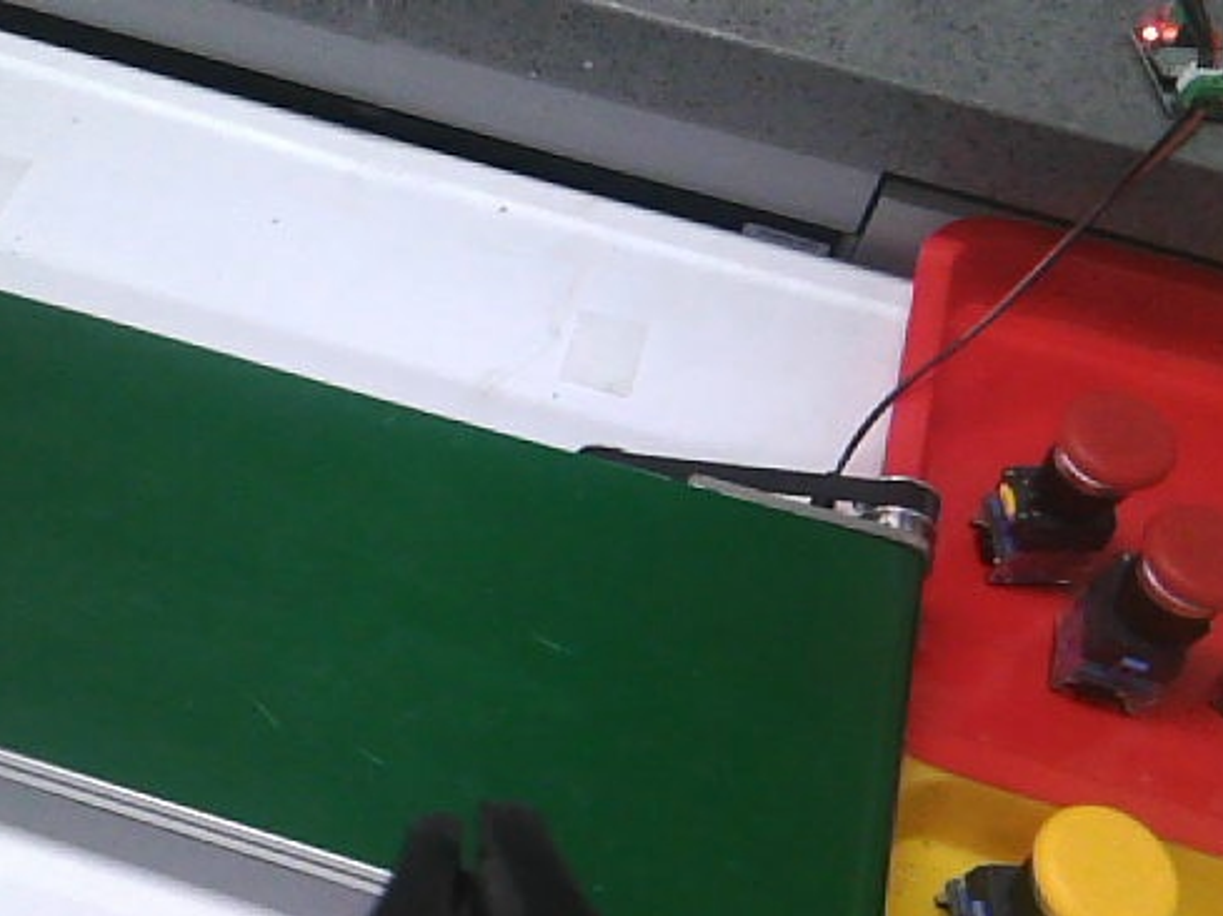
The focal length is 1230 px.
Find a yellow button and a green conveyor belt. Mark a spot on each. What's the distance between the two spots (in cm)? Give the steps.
Yellow button: pixel (1104, 874), depth ≈ 32.2 cm
Green conveyor belt: pixel (281, 601), depth ≈ 35.6 cm
Difference in the image plane ≈ 23.0 cm
Depth difference = 35.6 - 32.2 = 3.4 cm
Straight-line distance = sqrt(difference in the image plane^2 + depth difference^2) = sqrt(23.0^2 + 3.4^2) = 23.2 cm
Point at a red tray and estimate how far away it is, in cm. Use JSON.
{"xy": [1169, 331], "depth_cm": 51.2}
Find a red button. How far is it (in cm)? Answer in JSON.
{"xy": [1114, 439], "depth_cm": 39.8}
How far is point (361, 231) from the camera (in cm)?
53.1
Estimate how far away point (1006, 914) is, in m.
0.349
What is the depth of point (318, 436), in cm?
38.5
